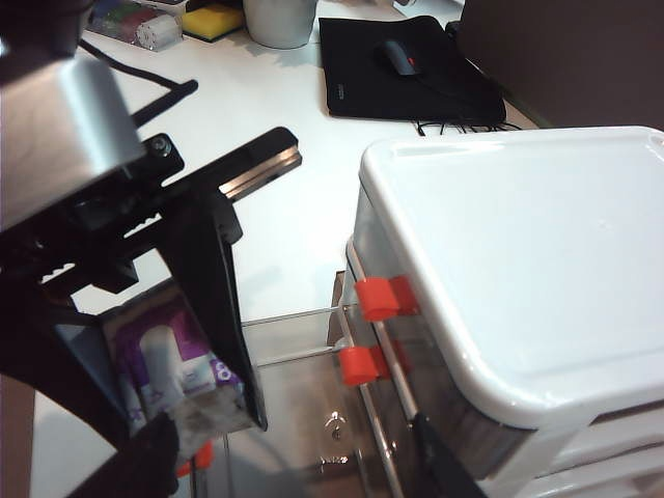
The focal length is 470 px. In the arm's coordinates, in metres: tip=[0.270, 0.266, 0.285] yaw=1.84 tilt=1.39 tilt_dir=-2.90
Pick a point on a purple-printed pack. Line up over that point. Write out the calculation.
Purple-printed pack: pixel (169, 370)
Going straight down, the gripper lands at: (285, 474)
Gap right in the image: about -0.042 m
Gap up in the image: about 0.046 m
Image right, in the arm's axes = (cos(yaw), sin(yaw)) = (cos(1.84), sin(1.84)) = (-0.266, 0.964)
Image up, in the arm's axes = (-sin(yaw), cos(yaw)) = (-0.964, -0.266)
Move = gap right * image right + gap up * image up = -0.042 * (-0.266, 0.964) + 0.046 * (-0.964, -0.266) = (-0.033, -0.053) m
Target = tip + move = (0.270, 0.266) + (-0.033, -0.053) = (0.237, 0.213) m
Distance to move = sqrt((-0.033)^2 + (-0.053)^2) = 0.062 m
Lined up before moving (within 0.02 m)? 0.062 >= 0.02, so no
